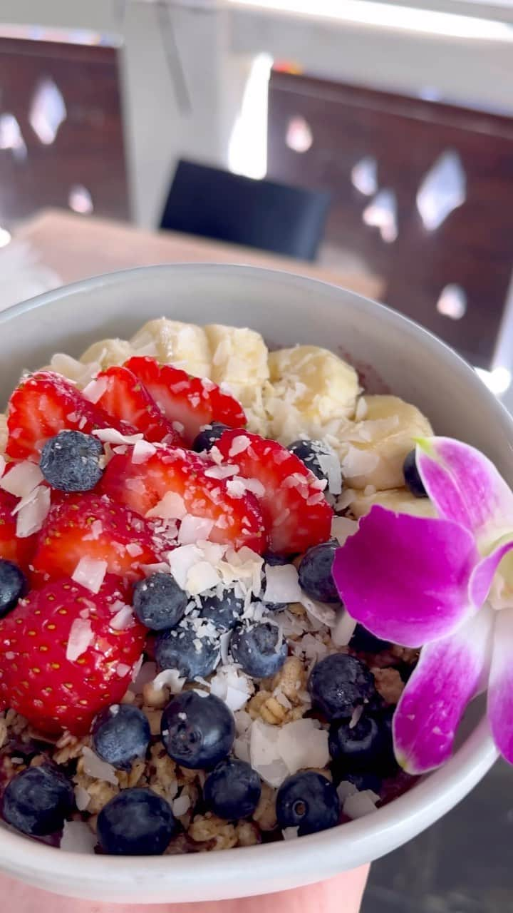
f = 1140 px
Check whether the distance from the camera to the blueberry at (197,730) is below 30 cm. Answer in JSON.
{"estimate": true}
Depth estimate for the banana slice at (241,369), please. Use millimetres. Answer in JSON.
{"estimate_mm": 273}
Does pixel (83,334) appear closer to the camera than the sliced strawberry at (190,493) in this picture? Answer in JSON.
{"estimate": false}
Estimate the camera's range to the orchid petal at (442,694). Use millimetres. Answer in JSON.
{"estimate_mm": 213}
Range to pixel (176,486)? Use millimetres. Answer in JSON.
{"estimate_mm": 238}
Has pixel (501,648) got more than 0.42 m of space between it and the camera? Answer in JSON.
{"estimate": false}
